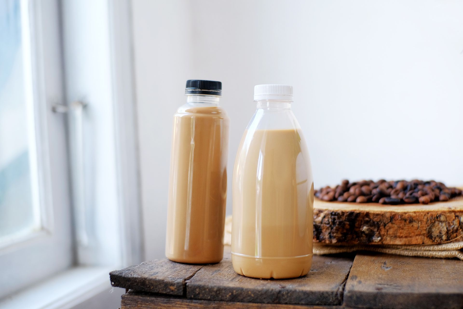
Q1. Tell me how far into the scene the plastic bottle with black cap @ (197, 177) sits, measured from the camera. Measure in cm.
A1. 64.3

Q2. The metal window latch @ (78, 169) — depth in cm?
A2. 94.8

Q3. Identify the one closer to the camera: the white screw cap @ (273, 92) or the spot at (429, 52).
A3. white screw cap @ (273, 92)

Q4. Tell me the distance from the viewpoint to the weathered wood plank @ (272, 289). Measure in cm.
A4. 56.9

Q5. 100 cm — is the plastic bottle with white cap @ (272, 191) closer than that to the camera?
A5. yes

